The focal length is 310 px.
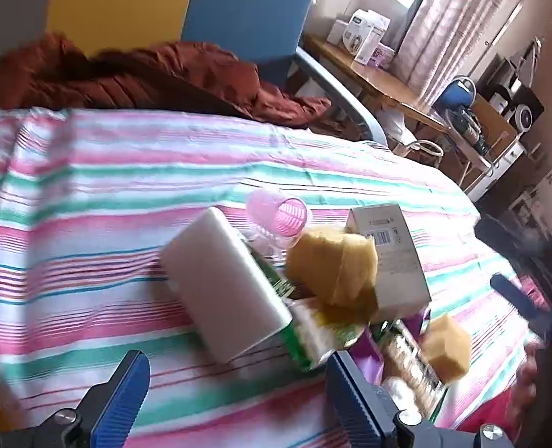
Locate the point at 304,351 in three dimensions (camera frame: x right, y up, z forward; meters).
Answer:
(0.020, -0.085, 0.196)

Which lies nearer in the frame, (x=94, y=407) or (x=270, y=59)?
(x=94, y=407)

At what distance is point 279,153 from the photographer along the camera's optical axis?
408 millimetres

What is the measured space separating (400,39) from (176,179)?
4.998 feet

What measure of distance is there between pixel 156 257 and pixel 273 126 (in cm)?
30.8

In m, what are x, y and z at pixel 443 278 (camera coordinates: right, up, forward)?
(0.249, -0.070, 0.406)

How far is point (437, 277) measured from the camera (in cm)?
39.9

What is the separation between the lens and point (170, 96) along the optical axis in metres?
0.438

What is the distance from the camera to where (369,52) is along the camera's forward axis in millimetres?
1106

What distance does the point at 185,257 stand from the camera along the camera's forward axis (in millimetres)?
210

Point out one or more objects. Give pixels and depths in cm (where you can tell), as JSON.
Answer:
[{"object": "striped tablecloth", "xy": [94, 200], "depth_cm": 24.1}, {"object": "beige carton", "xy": [393, 256], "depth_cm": 25.0}, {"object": "yellow sponge", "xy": [333, 266], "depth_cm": 22.4}, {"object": "white block", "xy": [225, 282], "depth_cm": 20.0}, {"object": "pink cup", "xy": [279, 216]}]

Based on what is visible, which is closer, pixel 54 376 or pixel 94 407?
pixel 94 407

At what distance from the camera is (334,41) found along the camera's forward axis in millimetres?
1196

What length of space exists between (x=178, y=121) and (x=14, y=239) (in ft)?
0.813

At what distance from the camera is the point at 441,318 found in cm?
30.2

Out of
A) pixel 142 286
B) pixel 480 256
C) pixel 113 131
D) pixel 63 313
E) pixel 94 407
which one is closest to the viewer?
pixel 94 407

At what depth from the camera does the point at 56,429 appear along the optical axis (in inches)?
2.09

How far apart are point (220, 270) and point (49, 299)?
12.7 centimetres
